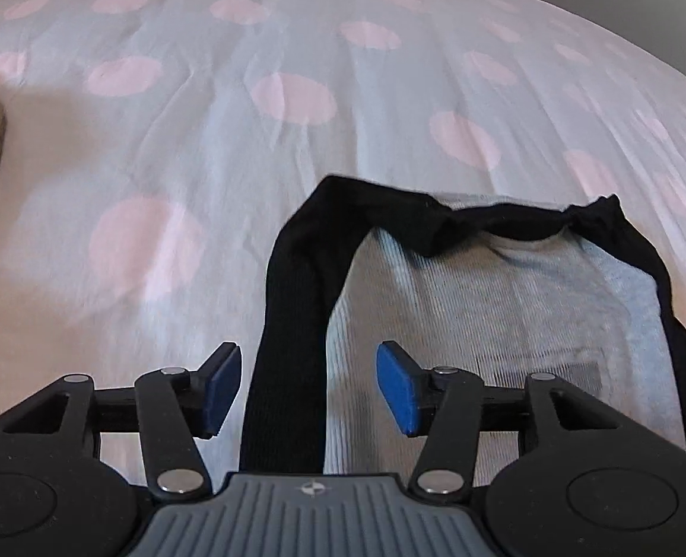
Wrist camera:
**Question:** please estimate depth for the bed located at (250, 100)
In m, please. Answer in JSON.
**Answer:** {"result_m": 0.316}

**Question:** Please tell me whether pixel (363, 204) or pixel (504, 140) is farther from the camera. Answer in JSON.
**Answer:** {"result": "pixel (504, 140)"}

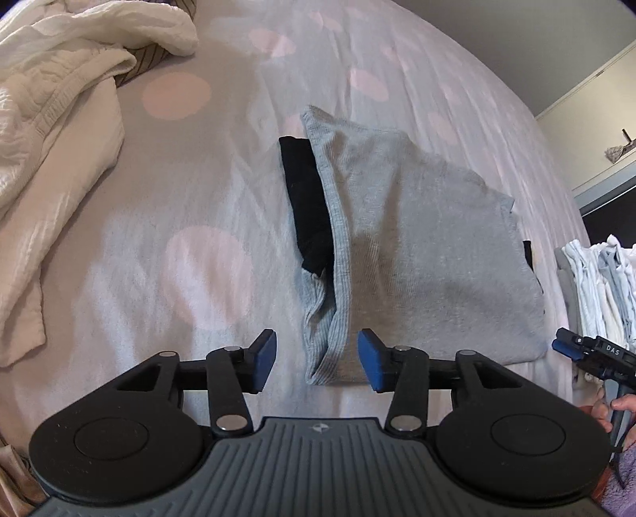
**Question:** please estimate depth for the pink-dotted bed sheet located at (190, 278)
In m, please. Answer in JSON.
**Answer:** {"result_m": 0.181}

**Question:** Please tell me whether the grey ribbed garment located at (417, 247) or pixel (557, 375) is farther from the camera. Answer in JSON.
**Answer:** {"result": "pixel (557, 375)"}

